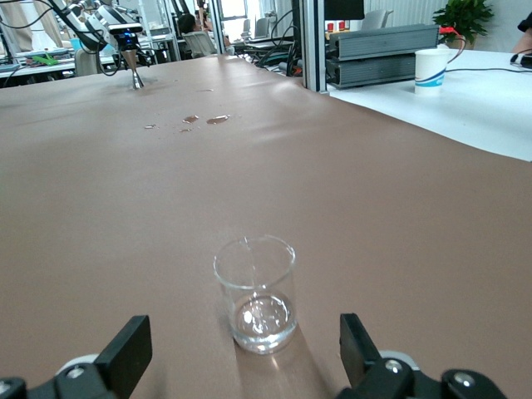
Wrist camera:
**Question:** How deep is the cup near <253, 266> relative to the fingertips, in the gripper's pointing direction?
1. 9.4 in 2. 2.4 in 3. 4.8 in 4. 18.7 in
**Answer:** 2

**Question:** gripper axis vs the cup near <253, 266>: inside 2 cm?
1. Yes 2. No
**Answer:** 1

